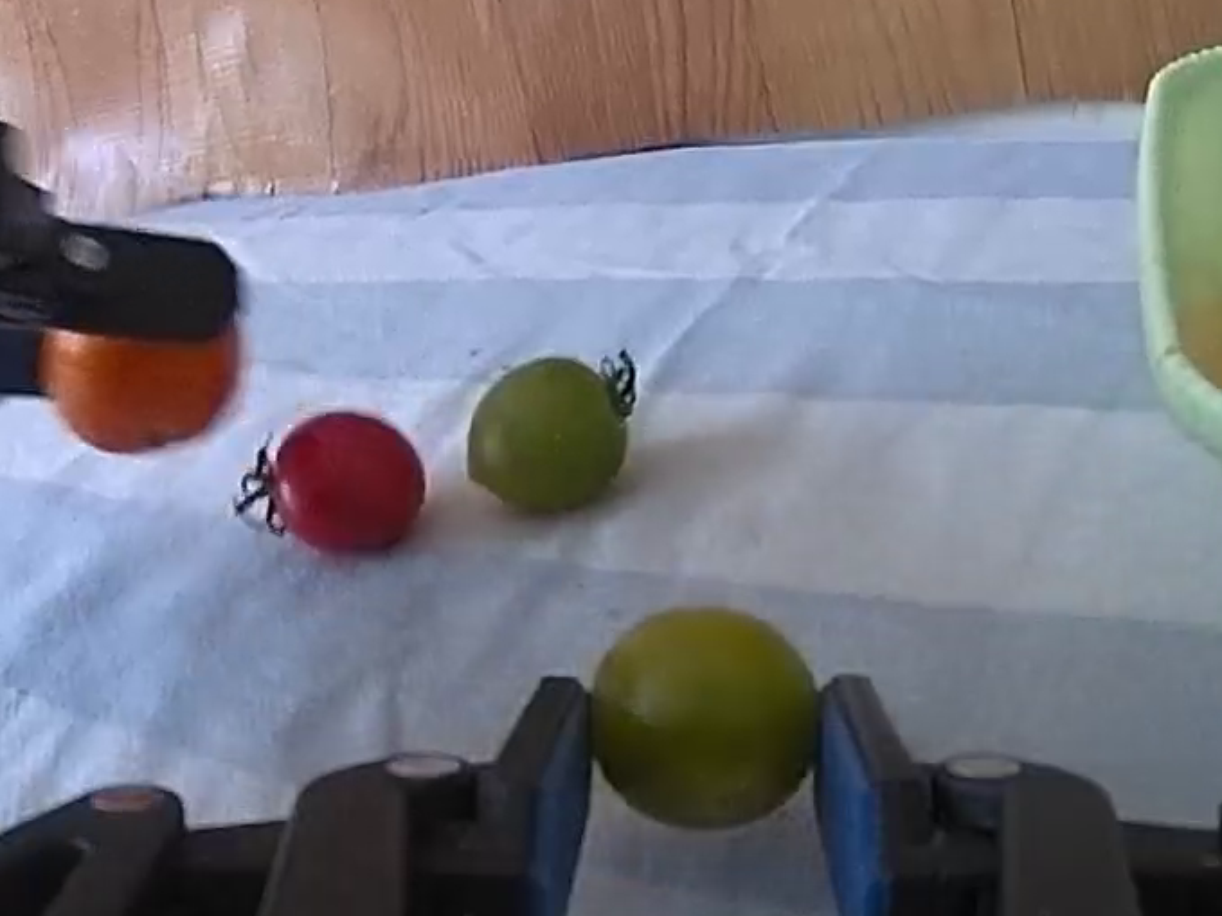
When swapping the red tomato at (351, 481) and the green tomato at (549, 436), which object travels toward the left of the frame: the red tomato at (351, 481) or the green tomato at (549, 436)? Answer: the green tomato
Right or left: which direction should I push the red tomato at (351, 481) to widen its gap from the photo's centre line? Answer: left
